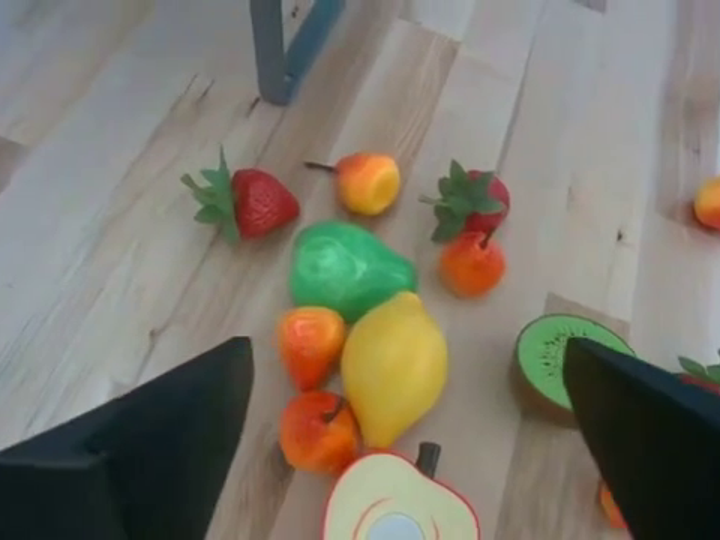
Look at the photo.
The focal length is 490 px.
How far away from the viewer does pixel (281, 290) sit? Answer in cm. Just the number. 22.7
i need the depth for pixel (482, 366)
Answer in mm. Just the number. 225
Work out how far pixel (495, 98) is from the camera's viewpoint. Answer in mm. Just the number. 292
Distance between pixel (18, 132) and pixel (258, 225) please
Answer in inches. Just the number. 5.3
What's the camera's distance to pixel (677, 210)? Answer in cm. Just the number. 27.6
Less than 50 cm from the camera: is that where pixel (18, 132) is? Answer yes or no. Yes
